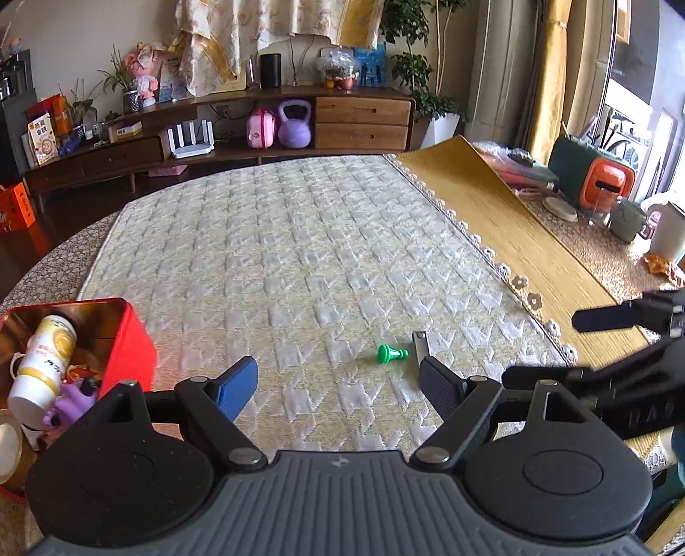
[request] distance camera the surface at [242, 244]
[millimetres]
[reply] 383mm.
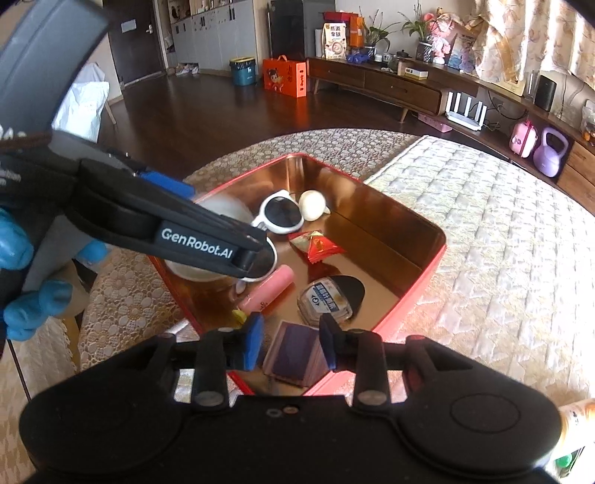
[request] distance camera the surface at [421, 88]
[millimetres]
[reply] 1346mm.
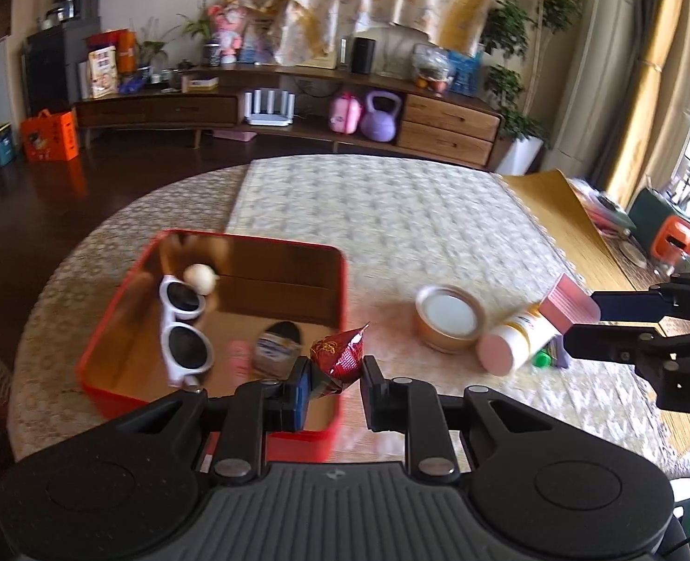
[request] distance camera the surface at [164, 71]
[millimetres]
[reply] 1588mm.
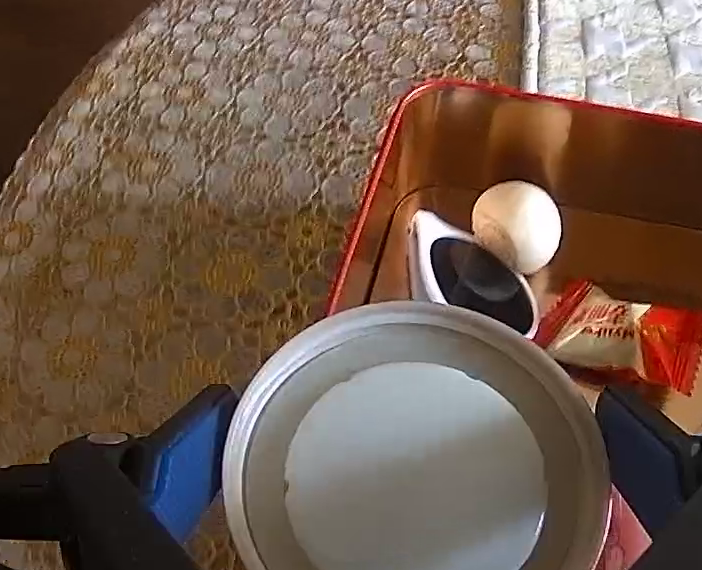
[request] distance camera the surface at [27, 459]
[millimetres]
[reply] 236mm.
